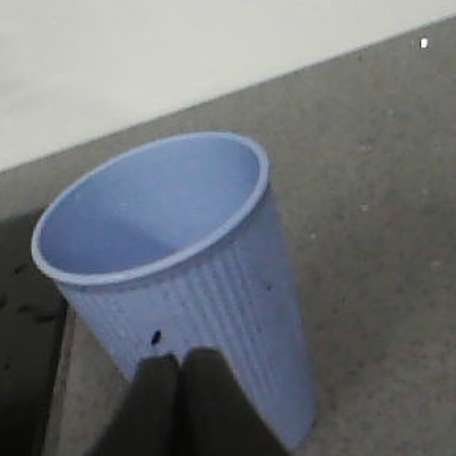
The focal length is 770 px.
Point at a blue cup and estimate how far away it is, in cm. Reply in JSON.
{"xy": [175, 220], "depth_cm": 29.6}
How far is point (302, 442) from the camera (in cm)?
28.4
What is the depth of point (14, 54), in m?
0.568
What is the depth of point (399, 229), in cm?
36.9
